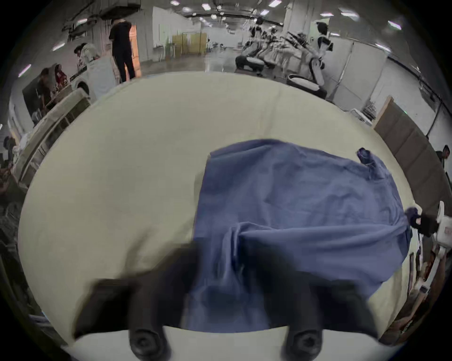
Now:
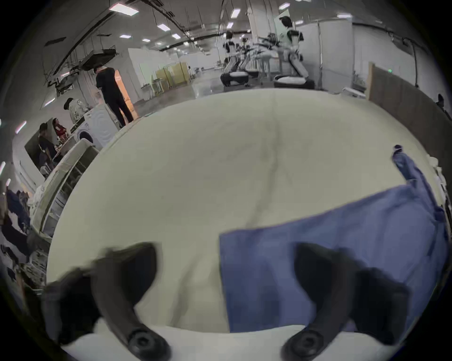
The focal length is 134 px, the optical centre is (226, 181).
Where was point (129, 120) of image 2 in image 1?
[131, 77]
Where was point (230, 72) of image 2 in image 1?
[247, 57]
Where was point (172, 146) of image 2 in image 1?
[162, 112]
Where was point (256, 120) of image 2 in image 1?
[253, 108]
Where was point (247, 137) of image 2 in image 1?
[238, 122]
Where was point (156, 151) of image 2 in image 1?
[145, 114]
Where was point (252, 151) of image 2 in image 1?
[238, 136]
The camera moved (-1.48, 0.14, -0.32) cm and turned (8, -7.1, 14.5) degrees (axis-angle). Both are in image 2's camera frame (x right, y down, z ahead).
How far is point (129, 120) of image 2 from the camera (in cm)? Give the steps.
In image 1: (131, 77)
Lens distortion: too large to triangulate
Depth ~ 208.1 cm
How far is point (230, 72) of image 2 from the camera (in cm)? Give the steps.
In image 1: (247, 57)
Lens distortion: too large to triangulate
Depth ~ 262.2 cm
